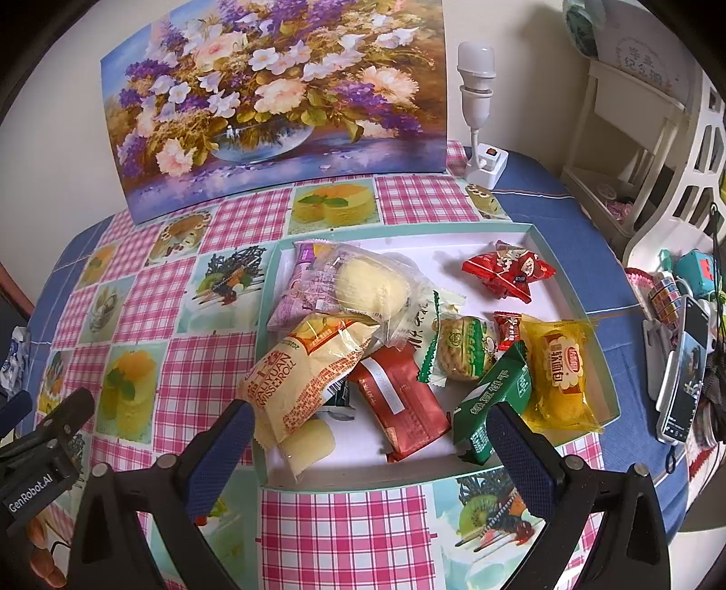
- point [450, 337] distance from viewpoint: 188 millimeters.
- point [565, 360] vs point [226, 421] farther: Point [565, 360].
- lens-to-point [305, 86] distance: 283 millimeters.
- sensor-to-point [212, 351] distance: 241 millimeters.
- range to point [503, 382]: 168 millimeters.
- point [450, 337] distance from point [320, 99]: 366 millimeters.
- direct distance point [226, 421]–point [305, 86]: 418 millimeters.
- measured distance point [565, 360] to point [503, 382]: 56 millimeters.
